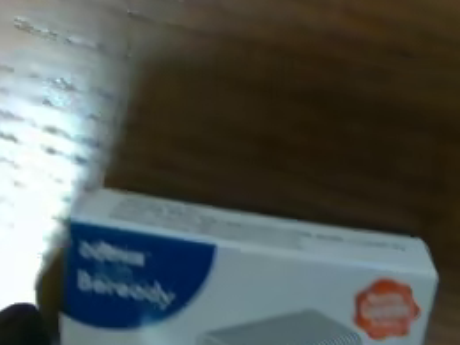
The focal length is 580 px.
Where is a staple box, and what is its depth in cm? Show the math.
Location: (246, 328)
Edges: (63, 287), (421, 344)
Span in the image = √((421 - 63)² + (344 - 287)²) = 363 px
Physical span ≈ 5.0 cm
Depth = focal length × physical span / span in the image = 580 × 5.0 / 363 = 8.0 cm
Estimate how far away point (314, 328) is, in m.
0.079
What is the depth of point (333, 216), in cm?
9.1
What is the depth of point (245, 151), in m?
0.089
